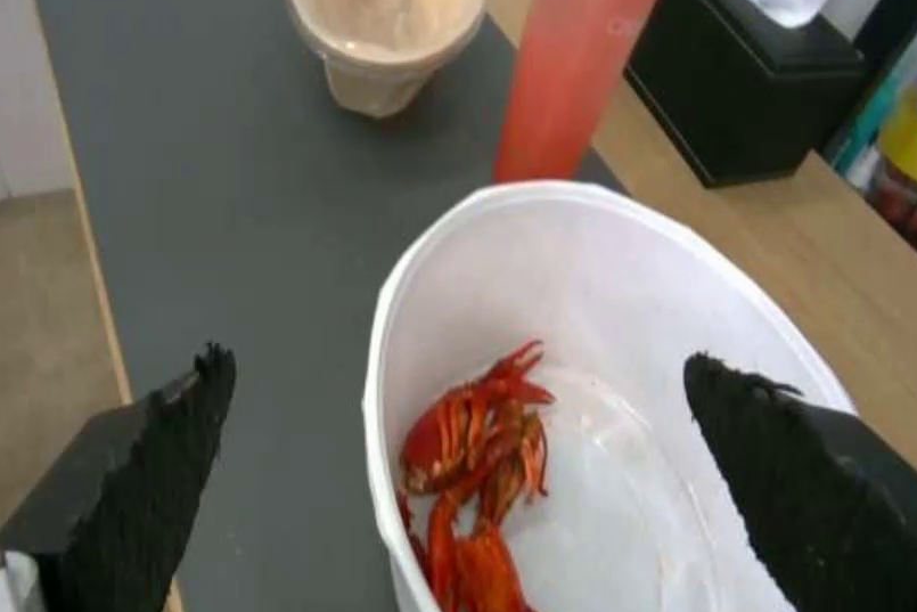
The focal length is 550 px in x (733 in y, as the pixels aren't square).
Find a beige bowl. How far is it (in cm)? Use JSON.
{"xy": [385, 21], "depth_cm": 49.1}
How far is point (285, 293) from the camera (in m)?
0.343
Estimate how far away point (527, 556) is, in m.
0.296
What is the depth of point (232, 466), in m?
0.290
